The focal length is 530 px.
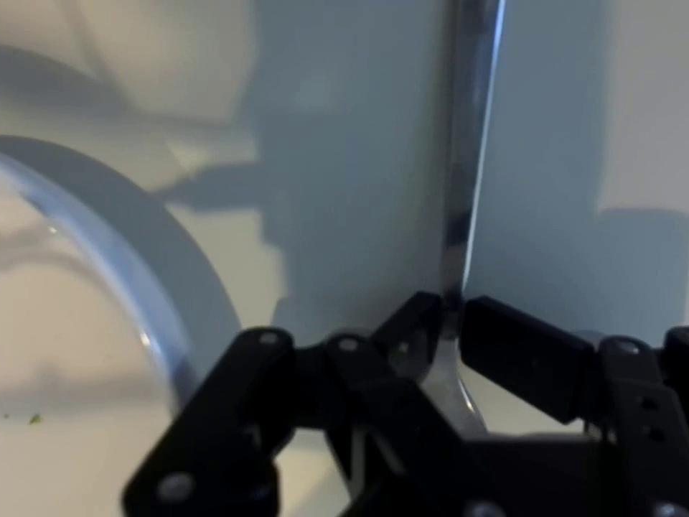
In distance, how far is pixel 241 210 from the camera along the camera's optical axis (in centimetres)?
17.1

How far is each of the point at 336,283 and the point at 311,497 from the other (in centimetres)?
7.3

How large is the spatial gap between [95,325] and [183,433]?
0.316 ft

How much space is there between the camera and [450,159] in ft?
0.511

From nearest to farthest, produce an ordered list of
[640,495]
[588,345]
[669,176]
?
1. [640,495]
2. [588,345]
3. [669,176]

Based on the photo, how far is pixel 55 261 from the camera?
0.172 m

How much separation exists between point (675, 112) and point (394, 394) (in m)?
0.117

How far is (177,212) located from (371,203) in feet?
0.211

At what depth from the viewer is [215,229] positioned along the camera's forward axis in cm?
17.3

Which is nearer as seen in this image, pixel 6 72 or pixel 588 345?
pixel 588 345

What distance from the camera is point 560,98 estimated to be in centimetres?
15.1

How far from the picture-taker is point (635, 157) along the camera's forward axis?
150 millimetres

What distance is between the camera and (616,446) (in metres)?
0.083

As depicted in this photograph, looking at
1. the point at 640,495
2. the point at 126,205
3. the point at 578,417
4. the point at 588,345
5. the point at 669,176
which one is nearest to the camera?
the point at 640,495

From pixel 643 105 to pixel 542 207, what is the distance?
1.52 inches

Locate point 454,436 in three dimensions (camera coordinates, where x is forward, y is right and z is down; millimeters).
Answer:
(87, 18, 30)

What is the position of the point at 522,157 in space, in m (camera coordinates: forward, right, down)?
(0.155, 0.052, -0.030)

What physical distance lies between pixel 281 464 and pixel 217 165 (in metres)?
0.102

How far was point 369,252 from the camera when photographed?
166 millimetres

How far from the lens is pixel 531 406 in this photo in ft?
0.423

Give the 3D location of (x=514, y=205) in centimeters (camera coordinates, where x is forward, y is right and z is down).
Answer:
(15.7, 5.1, -1.6)

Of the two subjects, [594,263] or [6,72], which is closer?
[594,263]

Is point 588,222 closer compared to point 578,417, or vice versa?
point 578,417
